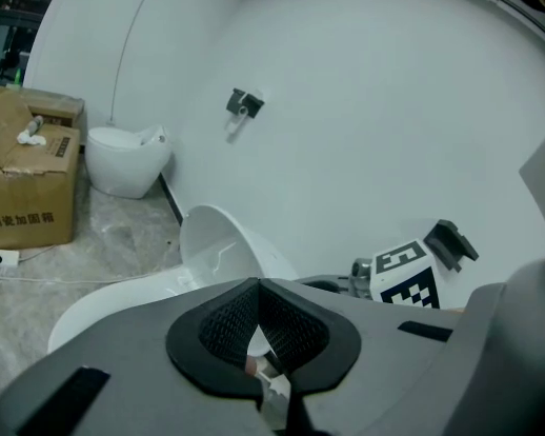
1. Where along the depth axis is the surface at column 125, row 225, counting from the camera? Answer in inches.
32.8 inches.
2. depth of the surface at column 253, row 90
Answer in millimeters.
It's about 688 millimeters away.
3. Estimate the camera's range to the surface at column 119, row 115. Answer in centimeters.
91.5 centimeters or so.
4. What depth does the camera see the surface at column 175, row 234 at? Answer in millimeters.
Its depth is about 1091 millimeters.
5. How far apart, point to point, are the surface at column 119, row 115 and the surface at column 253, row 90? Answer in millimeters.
About 1381 millimeters apart.
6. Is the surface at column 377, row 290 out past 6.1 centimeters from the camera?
yes
